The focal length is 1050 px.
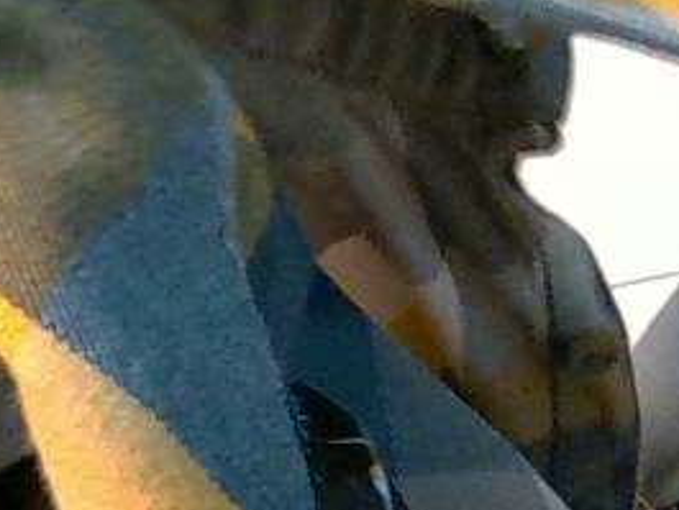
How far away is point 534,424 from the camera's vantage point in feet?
0.566

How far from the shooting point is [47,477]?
0.199ft

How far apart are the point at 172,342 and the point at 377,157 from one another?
79 mm

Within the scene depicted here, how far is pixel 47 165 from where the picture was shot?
6.1cm

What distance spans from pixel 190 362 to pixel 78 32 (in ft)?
0.076

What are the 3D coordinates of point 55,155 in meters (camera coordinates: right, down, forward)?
(-0.017, -0.006, 0.061)

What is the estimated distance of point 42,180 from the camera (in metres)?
0.061

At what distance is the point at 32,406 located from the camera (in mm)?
60

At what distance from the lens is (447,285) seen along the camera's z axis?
0.153 metres

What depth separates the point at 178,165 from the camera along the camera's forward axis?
0.065m

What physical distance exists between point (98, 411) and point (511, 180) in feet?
0.350

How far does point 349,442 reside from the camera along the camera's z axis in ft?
0.297

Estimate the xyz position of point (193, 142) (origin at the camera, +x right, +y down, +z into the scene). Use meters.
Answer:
(-0.009, -0.007, 0.067)

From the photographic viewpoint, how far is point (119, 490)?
0.057 metres

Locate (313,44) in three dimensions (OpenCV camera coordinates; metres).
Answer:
(-0.003, -0.024, 0.118)
